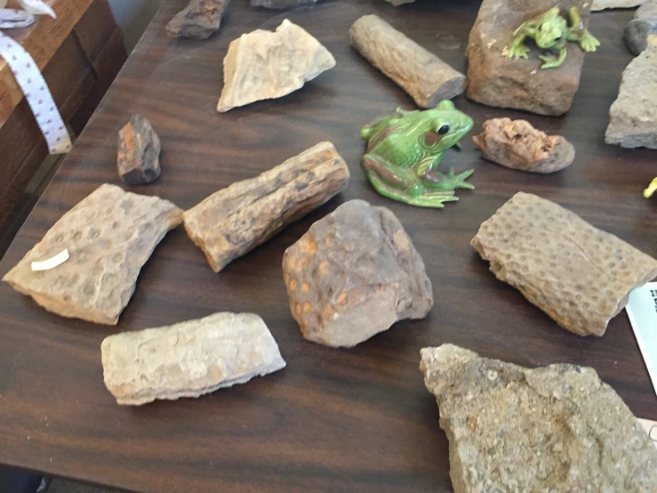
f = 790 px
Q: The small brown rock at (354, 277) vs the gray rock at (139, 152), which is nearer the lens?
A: The small brown rock, by the look of it.
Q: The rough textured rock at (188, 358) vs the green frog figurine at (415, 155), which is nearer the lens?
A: The rough textured rock, by the look of it.
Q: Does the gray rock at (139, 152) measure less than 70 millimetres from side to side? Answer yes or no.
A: Yes
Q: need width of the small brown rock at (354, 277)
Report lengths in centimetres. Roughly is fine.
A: Looks like 12 centimetres.
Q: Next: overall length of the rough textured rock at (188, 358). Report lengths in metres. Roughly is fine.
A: About 0.15 metres.
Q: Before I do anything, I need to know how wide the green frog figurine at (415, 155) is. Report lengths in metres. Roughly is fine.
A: Roughly 0.11 metres.
